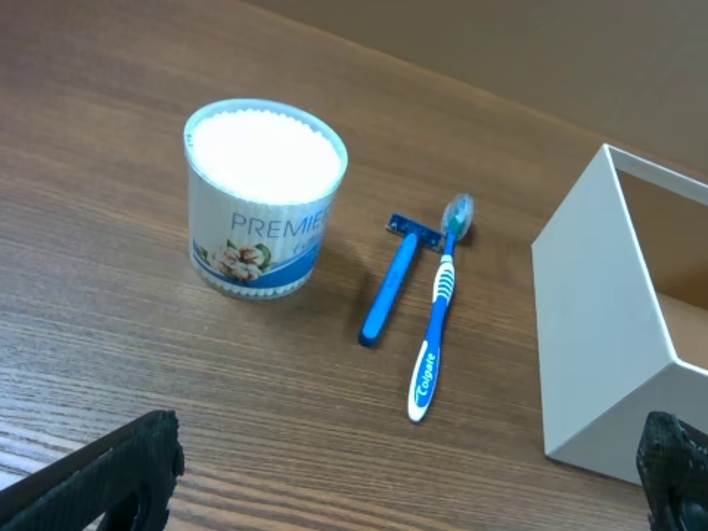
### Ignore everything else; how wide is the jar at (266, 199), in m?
0.069

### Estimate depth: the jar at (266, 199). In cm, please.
22.2

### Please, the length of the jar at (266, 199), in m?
0.109

